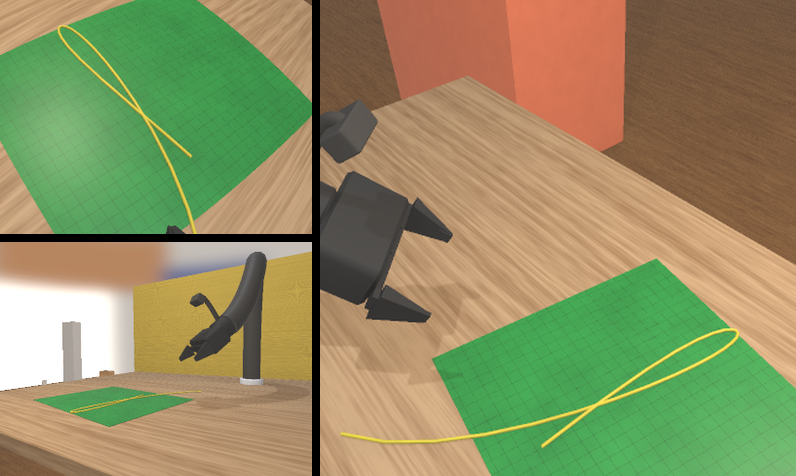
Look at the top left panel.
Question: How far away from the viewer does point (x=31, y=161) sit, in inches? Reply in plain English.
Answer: From the viewpoint of this photo, point (x=31, y=161) is 10.9 in away.

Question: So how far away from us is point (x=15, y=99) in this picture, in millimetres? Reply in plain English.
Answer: In this image, the depth of point (x=15, y=99) is roughly 314 mm.

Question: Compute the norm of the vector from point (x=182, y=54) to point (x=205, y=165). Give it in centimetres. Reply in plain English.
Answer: In the real scene, point (x=182, y=54) and point (x=205, y=165) are separated by 16.0 cm, point to point.

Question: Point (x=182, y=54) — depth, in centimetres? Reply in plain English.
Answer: Point (x=182, y=54) has a depth from the camera of 39.8 cm.

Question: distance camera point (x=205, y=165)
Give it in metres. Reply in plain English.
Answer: The z-distance from the camera to point (x=205, y=165) is 0.310 m.

